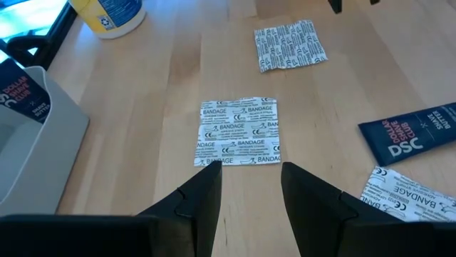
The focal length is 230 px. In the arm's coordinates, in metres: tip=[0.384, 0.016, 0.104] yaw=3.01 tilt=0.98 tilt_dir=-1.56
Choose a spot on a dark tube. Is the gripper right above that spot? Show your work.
Dark tube: pixel (401, 135)
Spot straight below the gripper: (268, 226)
Gap right in the picture: about 0.126 m
Gap up in the picture: about 0.067 m
Picture right, in the arm's axes = (cos(yaw), sin(yaw)) = (cos(3.01), sin(3.01)) = (-0.991, 0.131)
Picture up, in the arm's axes = (-sin(yaw), cos(yaw)) = (-0.131, -0.991)
Move = gap right * picture right + gap up * picture up = 0.126 * (-0.991, 0.131) + 0.067 * (-0.131, -0.991) = (-0.134, -0.050) m
Target = tip + move = (0.384, 0.016) + (-0.134, -0.050) = (0.250, -0.034) m
Length of the move = sqrt((-0.134)^2 + (-0.050)^2) = 0.143 m
Lined up (within 0.02 m)? 0.143 >= 0.02, so no
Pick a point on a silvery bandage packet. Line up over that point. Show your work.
Silvery bandage packet: pixel (288, 46)
Spot straight below the gripper: (268, 226)
Gap right in the picture: about 0.050 m
Gap up in the picture: about 0.225 m
Picture right, in the arm's axes = (cos(yaw), sin(yaw)) = (cos(3.01), sin(3.01)) = (-0.991, 0.131)
Picture up, in the arm's axes = (-sin(yaw), cos(yaw)) = (-0.131, -0.991)
Move = gap right * picture right + gap up * picture up = 0.050 * (-0.991, 0.131) + 0.225 * (-0.131, -0.991) = (-0.079, -0.216) m
Target = tip + move = (0.384, 0.016) + (-0.079, -0.216) = (0.305, -0.200) m
Length of the move = sqrt((-0.079)^2 + (-0.216)^2) = 0.230 m
Lined up already (within 0.02 m)? 0.230 >= 0.02, so no
